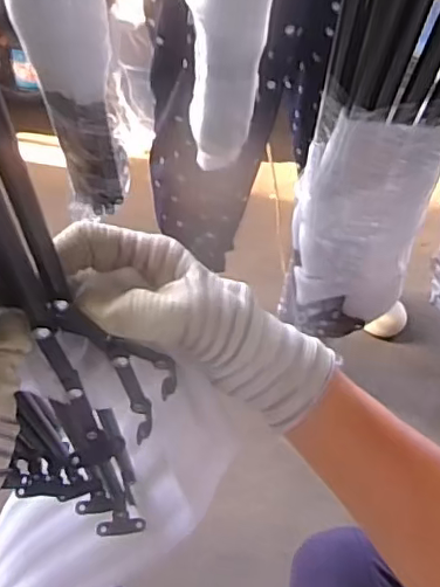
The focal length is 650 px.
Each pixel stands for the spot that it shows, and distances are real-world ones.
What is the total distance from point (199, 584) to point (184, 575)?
2.8 centimetres

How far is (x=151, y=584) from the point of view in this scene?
1012 mm

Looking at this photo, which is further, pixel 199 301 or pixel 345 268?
pixel 345 268

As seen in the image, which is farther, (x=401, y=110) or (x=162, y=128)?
(x=162, y=128)

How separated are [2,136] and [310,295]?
0.767 feet

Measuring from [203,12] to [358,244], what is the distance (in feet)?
1.012

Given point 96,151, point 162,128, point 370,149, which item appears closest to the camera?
point 370,149

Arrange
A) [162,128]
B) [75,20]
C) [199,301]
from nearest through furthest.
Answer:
[199,301] < [75,20] < [162,128]

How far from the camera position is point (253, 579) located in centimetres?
100.9

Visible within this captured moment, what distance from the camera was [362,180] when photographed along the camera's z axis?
0.343 metres

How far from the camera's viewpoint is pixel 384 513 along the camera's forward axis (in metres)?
0.334

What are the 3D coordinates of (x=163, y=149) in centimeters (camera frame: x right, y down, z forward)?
(-9.5, -24.1, 112.2)

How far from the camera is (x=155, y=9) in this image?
3.002 ft

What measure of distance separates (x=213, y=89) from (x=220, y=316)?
1.317 ft

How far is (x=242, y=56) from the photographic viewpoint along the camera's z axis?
0.612 m

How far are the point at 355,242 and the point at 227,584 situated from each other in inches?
31.74

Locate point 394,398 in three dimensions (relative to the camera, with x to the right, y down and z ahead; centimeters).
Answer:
(35.2, 21.0, 129.2)

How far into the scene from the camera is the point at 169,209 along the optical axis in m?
1.193

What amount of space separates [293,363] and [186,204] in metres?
0.880

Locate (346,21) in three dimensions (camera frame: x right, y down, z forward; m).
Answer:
(0.054, -0.115, 0.285)

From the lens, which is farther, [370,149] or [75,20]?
[75,20]

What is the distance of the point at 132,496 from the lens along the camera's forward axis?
48.1cm

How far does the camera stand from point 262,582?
1.005m
